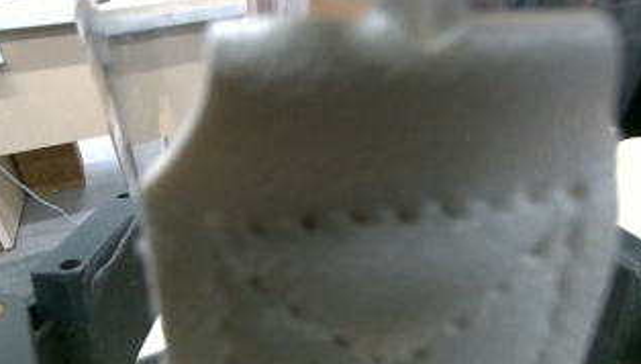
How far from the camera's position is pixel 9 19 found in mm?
1103

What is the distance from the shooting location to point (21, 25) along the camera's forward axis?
3.678 ft

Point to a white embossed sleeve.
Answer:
(386, 236)

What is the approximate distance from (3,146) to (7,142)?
0.017 metres

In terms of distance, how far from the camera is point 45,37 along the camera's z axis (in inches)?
46.02

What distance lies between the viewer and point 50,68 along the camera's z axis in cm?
121.0

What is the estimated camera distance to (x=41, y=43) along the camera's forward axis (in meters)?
1.171

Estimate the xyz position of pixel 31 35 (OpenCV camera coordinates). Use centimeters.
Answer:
(-78.5, -39.7, 115.1)

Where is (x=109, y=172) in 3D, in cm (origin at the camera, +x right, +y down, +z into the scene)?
(-87.0, -3.8, 177.7)

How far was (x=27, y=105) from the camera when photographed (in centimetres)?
123.1

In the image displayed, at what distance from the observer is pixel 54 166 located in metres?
1.586

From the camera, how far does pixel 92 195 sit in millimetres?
1636
